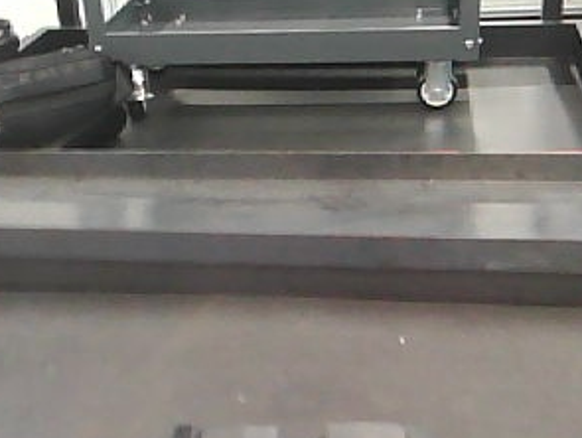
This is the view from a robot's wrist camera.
Comparing how far point x=206, y=30 and point x=356, y=200 are from the camera, the nearer is point x=356, y=200.
The direct distance between the grey wheeled cart seen at x=279, y=4 and point x=148, y=103 works out to 0.32 meters.
The z-distance from the camera to point x=417, y=135 is 1.64 meters.
Of point x=462, y=241 and point x=166, y=20, the one sitting further away is point x=166, y=20.
